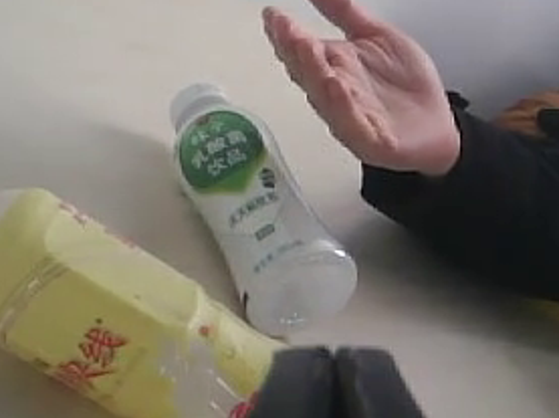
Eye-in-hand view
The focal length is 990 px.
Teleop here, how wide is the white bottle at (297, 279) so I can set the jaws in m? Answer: Roughly 0.054 meters
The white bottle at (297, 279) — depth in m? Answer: Roughly 0.527 meters
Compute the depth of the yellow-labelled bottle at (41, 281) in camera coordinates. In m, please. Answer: Roughly 0.386 meters
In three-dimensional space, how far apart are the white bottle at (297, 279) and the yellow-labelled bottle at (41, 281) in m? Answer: Roughly 0.171 meters
